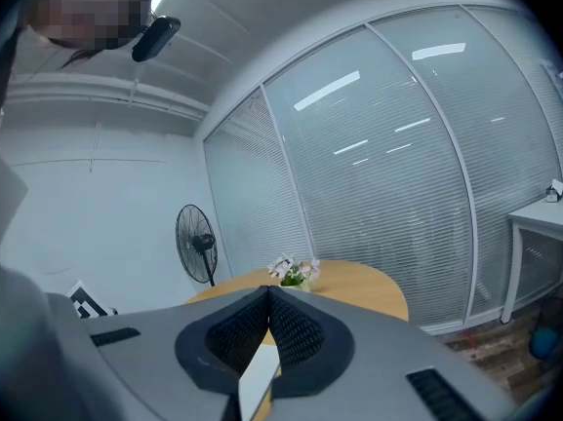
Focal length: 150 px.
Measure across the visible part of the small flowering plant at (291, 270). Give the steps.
Real span ~ 19.5 cm
Edge pixels: (268, 270), (319, 270)
Span in pixels = 319 - 268 = 51 px
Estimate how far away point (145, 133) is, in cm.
142.4
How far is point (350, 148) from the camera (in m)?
0.820
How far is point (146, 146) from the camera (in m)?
1.421
